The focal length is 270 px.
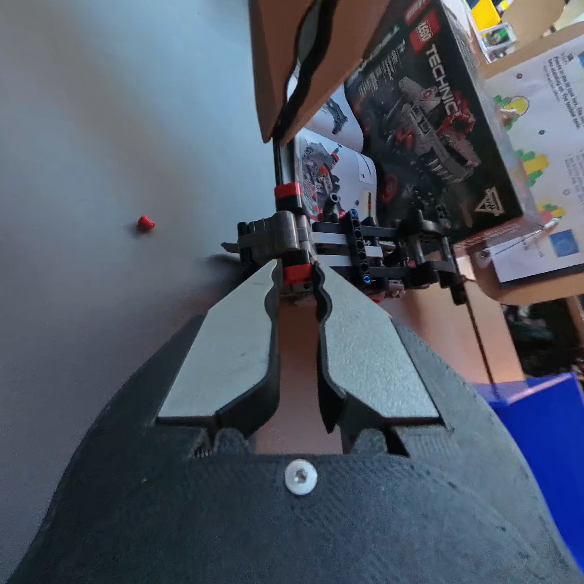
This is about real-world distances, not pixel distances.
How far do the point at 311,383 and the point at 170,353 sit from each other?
16.3 centimetres

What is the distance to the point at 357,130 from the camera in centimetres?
35.6

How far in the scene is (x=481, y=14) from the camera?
177.1cm

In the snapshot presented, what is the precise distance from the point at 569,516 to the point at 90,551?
55.4 cm

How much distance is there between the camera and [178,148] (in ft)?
0.694

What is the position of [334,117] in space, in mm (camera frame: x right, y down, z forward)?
(53, -214, 331)

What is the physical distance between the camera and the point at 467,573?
3.9 centimetres

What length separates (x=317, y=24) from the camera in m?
0.138

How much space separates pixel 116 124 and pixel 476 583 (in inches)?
10.25

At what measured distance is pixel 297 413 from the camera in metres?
0.210

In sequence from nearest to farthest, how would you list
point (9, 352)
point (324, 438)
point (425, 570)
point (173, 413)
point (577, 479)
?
point (425, 570) < point (173, 413) < point (9, 352) < point (324, 438) < point (577, 479)

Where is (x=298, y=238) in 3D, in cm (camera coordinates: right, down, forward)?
(0.4, -2.9, 14.7)

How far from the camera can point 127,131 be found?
19.1 cm

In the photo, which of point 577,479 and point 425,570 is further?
point 577,479

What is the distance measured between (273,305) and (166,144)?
0.577 feet

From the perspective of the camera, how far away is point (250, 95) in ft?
0.906

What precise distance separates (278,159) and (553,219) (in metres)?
0.381

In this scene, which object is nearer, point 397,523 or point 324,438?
point 397,523

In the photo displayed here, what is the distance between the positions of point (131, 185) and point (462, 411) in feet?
0.701

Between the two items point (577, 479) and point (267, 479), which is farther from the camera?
point (577, 479)

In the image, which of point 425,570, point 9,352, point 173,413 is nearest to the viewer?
point 425,570

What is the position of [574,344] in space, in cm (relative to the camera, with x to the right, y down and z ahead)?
(133.0, 24.2, 125.0)

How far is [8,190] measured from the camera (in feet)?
0.477
